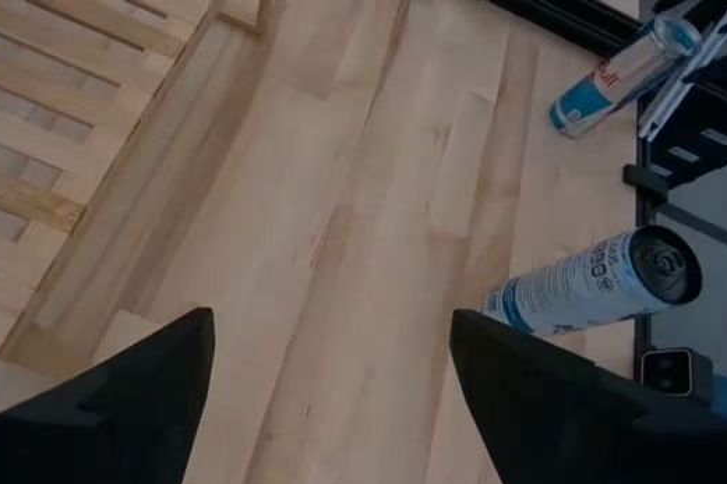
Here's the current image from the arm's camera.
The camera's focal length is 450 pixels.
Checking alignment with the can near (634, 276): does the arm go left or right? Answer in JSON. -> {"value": "right"}
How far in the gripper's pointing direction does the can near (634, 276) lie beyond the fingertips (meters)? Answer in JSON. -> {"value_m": 0.165}
